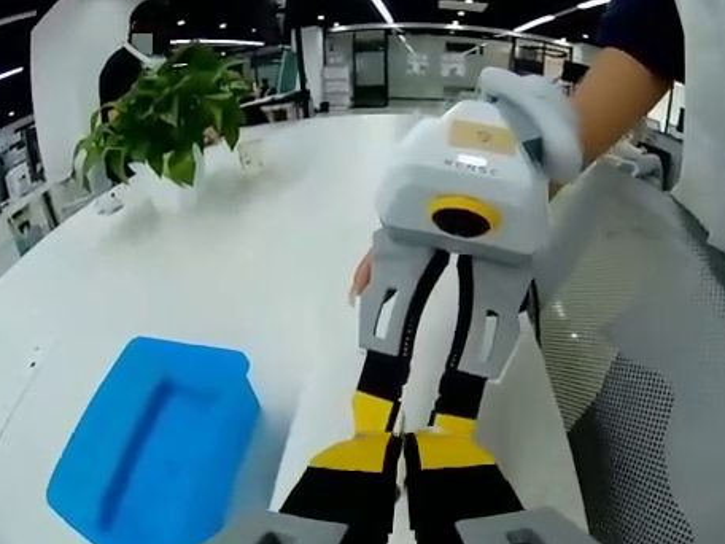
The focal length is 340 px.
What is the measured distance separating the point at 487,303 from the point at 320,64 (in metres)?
6.861

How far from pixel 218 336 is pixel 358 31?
22.038 feet

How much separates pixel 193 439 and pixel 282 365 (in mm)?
102

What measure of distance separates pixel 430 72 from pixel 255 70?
3.414 metres

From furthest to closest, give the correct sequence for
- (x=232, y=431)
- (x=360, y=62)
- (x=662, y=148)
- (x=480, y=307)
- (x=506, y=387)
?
(x=360, y=62) → (x=662, y=148) → (x=506, y=387) → (x=232, y=431) → (x=480, y=307)

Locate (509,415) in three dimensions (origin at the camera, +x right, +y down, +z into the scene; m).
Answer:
(0.106, 0.106, 0.213)

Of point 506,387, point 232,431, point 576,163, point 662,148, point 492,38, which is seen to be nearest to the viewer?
point 576,163

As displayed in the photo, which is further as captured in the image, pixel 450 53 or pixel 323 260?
pixel 450 53

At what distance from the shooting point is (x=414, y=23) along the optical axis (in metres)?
4.950

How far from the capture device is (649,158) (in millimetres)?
1576

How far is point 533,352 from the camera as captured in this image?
0.261 m

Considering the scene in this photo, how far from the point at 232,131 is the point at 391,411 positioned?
2.092 feet

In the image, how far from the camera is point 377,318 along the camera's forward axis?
6.70 inches

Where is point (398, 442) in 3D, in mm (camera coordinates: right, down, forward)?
(12, 61, 109)

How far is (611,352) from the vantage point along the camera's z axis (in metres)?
0.231

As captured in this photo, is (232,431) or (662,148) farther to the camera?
(662,148)

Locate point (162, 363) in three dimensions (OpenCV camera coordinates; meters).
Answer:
(-0.172, 0.075, 0.243)

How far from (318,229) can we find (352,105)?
629.5 cm

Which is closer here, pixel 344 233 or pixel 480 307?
pixel 480 307

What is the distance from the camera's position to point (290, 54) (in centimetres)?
150.6

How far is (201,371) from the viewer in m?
0.234

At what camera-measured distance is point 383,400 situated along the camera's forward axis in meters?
0.156

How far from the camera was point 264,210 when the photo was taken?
57.3 centimetres
